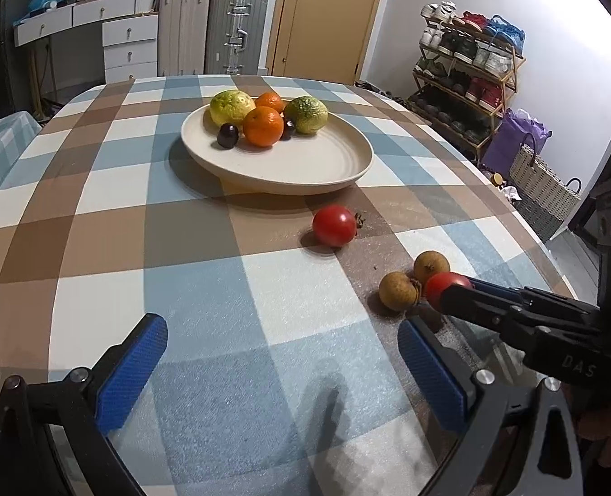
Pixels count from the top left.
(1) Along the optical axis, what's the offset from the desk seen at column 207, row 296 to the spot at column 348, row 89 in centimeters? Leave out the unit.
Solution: 38.7
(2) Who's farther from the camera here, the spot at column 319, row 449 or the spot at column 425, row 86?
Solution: spot at column 425, row 86
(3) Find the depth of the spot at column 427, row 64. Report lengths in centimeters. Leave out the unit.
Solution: 140.0
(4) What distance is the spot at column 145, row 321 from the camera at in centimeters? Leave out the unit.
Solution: 9.5
